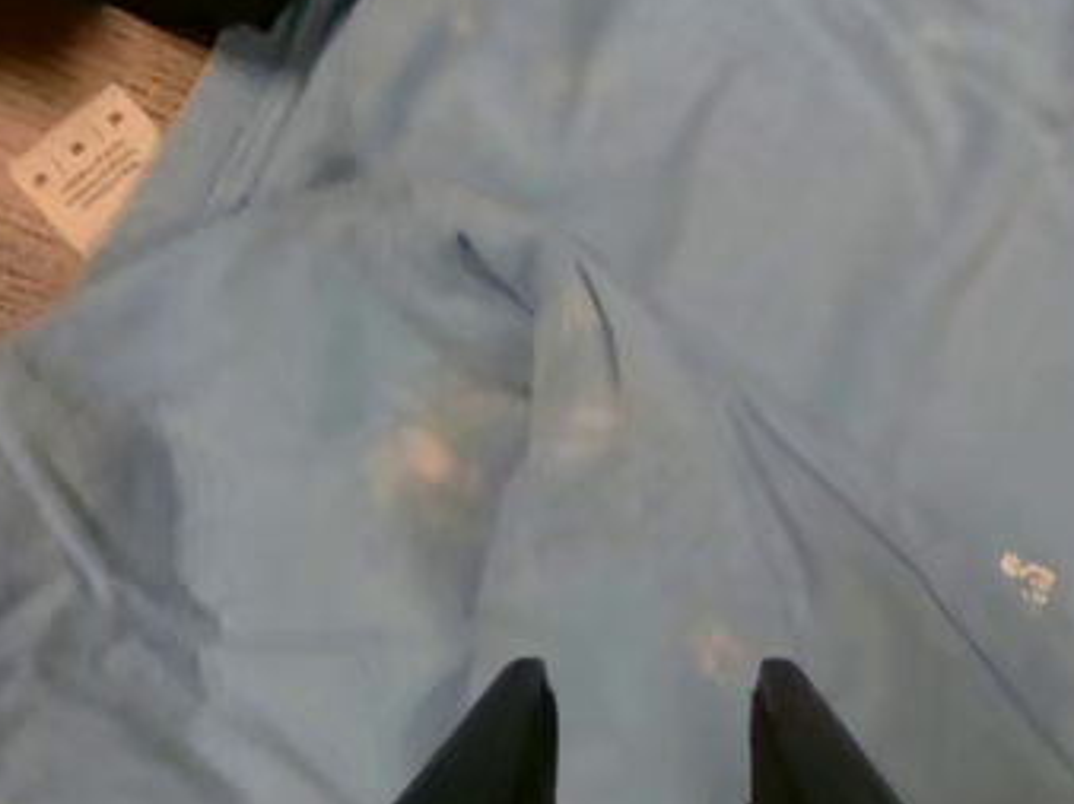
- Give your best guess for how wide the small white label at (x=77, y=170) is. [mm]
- 25mm
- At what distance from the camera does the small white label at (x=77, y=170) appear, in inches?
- 7.6in
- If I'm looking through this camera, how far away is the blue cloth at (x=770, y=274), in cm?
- 21.4cm
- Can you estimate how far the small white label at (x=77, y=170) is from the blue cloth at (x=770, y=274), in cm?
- 13.6cm
